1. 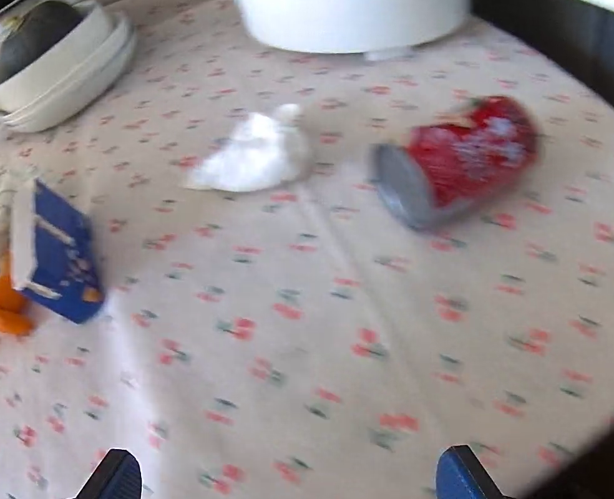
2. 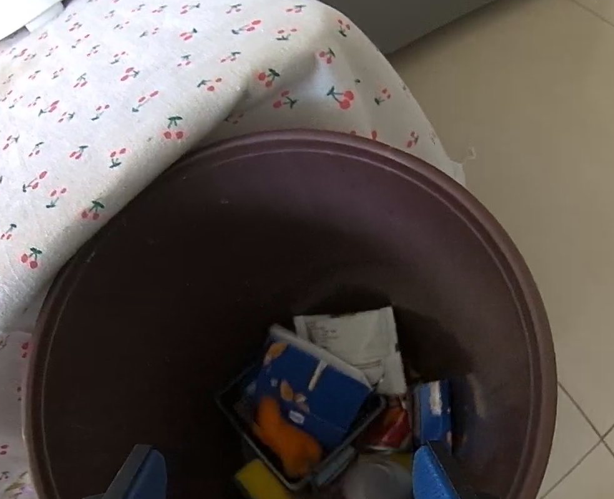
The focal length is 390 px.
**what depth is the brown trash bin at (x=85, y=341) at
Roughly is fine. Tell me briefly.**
Approximately 232mm.

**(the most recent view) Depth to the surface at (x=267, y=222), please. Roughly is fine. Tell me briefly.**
Looks like 270mm.

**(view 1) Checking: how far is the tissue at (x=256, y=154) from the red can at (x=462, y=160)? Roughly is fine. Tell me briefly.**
Around 120mm, point to point.

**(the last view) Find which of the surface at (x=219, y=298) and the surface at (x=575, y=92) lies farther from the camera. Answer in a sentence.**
The surface at (x=575, y=92) is the more distant one.

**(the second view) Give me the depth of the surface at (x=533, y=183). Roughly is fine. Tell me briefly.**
Roughly 465mm from the viewpoint.

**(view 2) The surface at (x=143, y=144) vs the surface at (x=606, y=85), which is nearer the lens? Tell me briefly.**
Going with the surface at (x=143, y=144).

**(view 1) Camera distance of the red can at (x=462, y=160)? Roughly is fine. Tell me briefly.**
Looks like 203mm.

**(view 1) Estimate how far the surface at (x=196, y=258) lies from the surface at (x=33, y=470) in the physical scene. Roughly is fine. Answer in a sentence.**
They're about 157mm apart.

